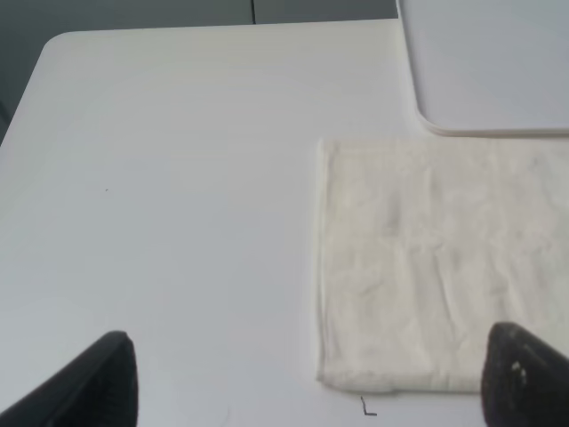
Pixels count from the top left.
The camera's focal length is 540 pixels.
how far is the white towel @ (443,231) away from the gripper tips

Distance is 32.5 cm.

